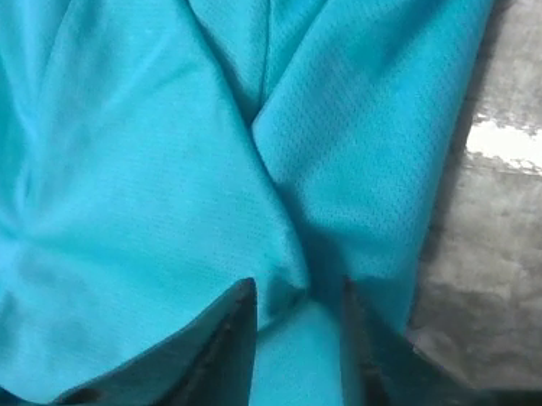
Q1. which is deeper the surface at <311, 294> or the teal cloth @ <132, 126>
Use a full sentence.
A1. Of the pair the surface at <311, 294> and the teal cloth @ <132, 126>, the one farther out is the teal cloth @ <132, 126>.

Q2. Need to know the nearer one: the surface at <120, 93> or the surface at <338, 276>. Use a full sentence.
A2. The surface at <120, 93> and the surface at <338, 276> differ in depth, and the closer of them is the surface at <338, 276>.

Q3. The surface at <460, 315> closer than 110 millimeters to the lens?
A3. no

Q4. How far does the camera sit from the surface at <94, 12>? Roughly is fine. Use a full sentence.
A4. By my estimate, the surface at <94, 12> is 204 millimeters from the camera.

Q5. i need the depth for the surface at <192, 230>
Roughly is fine. Use a full sentence.
A5. Seen from the camera, the surface at <192, 230> lies at a depth of 183 millimeters.

Q6. Tell me how far into the scene the surface at <239, 273> sits, measured from the camera. Roughly is fine. Use a full sentence.
A6. In this image, the depth of the surface at <239, 273> is roughly 172 millimeters.

